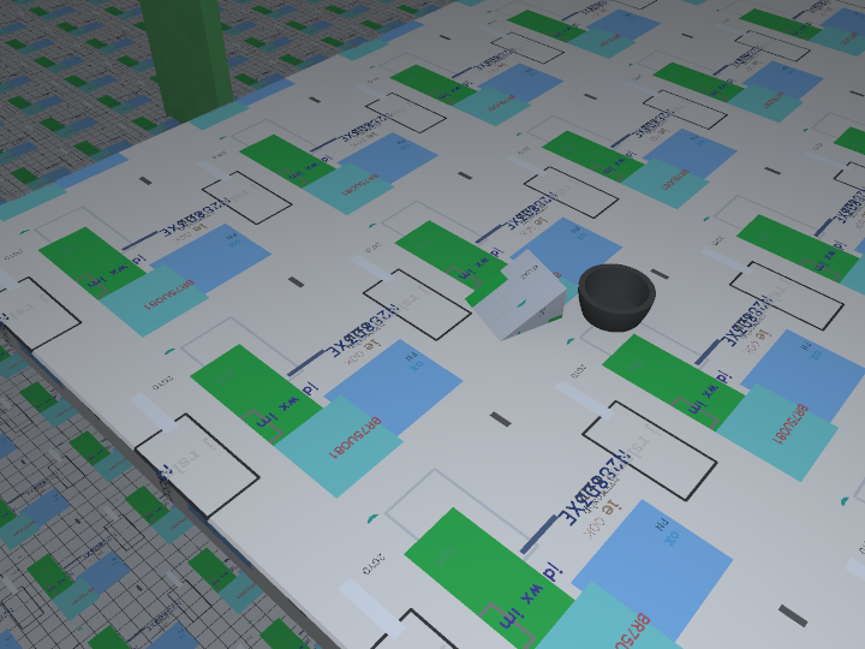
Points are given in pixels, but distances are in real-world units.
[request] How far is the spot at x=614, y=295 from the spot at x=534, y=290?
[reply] Approximately 7.3 centimetres.
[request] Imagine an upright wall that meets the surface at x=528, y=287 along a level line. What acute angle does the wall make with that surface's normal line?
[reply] Approximately 28°.
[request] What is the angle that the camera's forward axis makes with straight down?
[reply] Approximately 46°.
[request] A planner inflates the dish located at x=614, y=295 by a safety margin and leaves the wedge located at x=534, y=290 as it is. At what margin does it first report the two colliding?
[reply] Approximately 1.1 centimetres.
